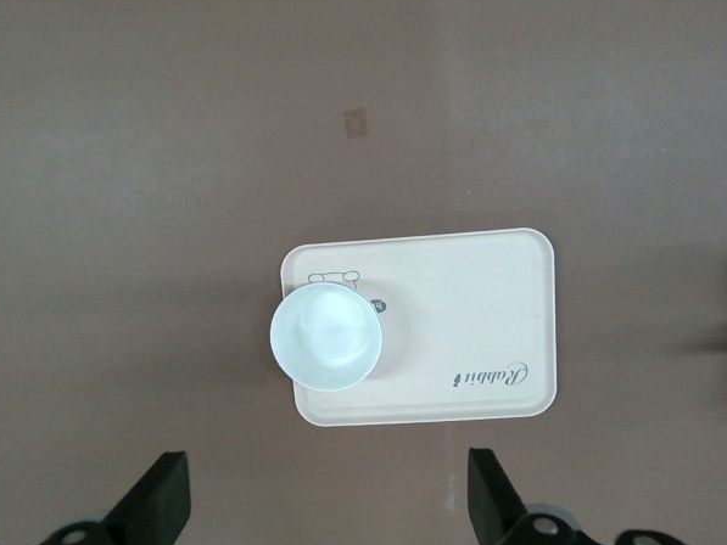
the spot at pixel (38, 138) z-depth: 21.7 in
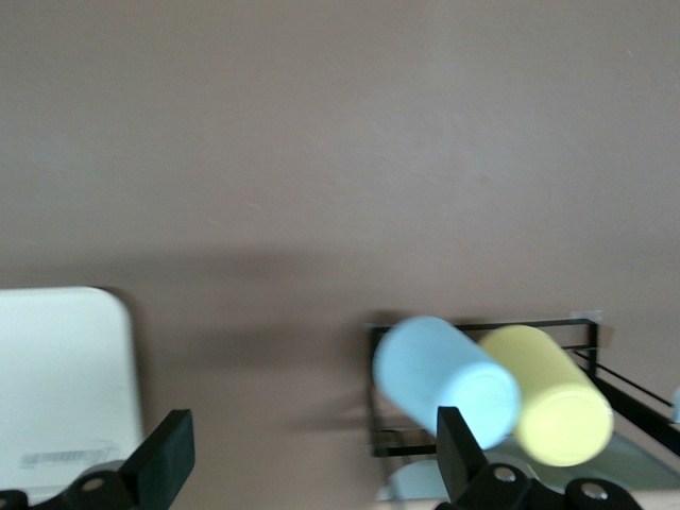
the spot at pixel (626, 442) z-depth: 12.6 in
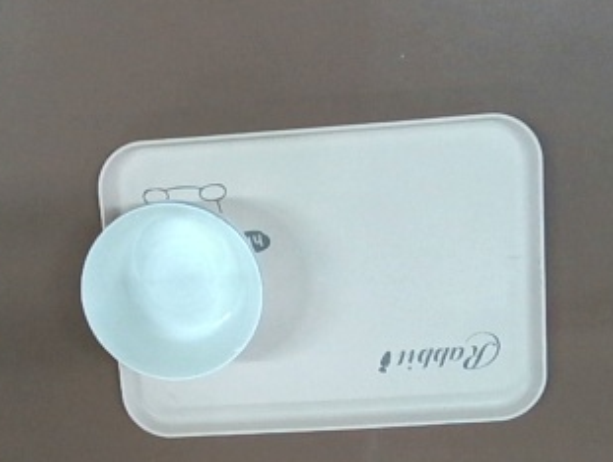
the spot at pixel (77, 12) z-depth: 20.2 in
